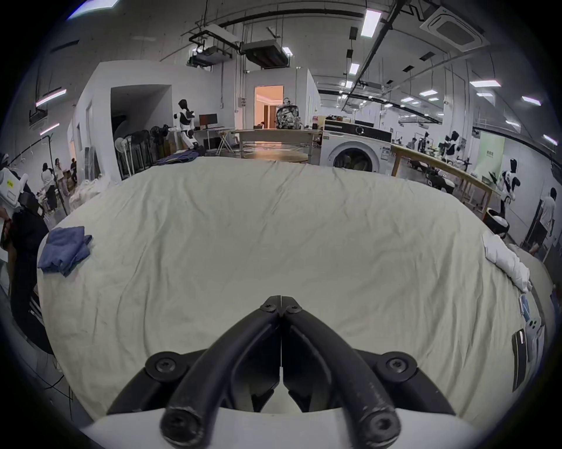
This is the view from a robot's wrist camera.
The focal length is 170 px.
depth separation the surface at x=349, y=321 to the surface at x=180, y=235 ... 126 mm.
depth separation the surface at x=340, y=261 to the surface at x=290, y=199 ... 186 mm.
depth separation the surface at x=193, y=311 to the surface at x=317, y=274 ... 64 mm.
